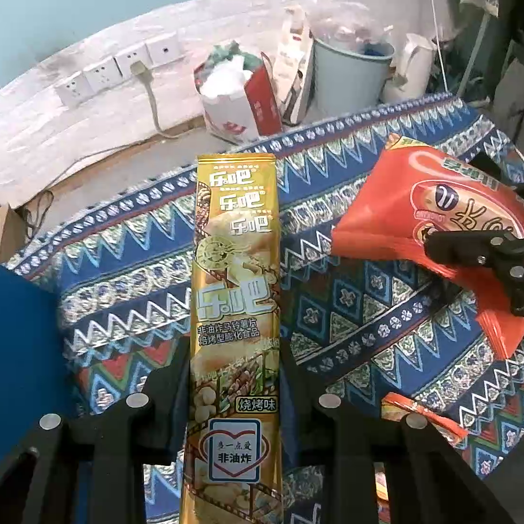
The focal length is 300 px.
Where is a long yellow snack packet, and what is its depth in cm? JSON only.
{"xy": [231, 516], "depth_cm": 7.6}
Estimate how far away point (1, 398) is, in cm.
12.9
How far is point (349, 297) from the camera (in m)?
0.236
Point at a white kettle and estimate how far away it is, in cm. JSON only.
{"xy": [415, 63], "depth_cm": 66.0}
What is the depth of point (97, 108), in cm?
65.3
